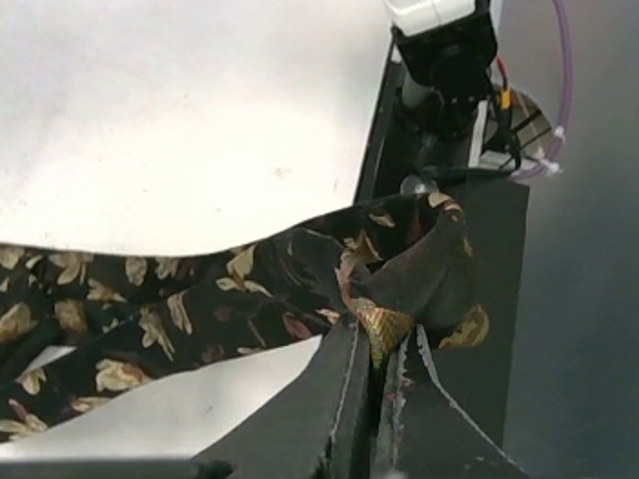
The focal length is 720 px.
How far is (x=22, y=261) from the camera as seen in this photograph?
48.7 cm

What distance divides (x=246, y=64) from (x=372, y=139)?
4.66 inches

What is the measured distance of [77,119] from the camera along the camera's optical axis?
55.1 centimetres

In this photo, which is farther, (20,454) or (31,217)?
(31,217)

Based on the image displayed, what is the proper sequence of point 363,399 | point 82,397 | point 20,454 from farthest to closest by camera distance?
point 20,454 → point 82,397 → point 363,399

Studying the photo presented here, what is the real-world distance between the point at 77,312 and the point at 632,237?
0.41 meters

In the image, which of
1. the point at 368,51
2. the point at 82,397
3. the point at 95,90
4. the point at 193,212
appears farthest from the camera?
the point at 368,51

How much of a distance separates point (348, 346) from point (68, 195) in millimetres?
441

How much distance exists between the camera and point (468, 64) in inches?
18.17

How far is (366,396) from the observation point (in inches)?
4.06

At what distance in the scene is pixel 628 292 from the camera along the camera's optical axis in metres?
0.53

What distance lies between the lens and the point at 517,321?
20.15 inches

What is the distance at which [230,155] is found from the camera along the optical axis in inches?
21.64

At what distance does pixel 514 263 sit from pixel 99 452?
31.3 centimetres

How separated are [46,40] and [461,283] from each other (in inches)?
20.53

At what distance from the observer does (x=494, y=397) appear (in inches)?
19.09

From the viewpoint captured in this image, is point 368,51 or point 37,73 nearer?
point 37,73

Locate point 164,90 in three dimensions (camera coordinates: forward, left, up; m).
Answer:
(0.569, 0.117, 0.114)

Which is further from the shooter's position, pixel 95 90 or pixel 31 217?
pixel 95 90

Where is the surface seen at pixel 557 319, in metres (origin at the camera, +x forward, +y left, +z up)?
(0.515, -0.178, -0.060)

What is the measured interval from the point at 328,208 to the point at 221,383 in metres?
0.15

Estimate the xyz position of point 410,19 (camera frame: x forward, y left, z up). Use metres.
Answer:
(0.422, -0.054, 0.130)

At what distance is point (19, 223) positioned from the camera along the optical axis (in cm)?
51.2
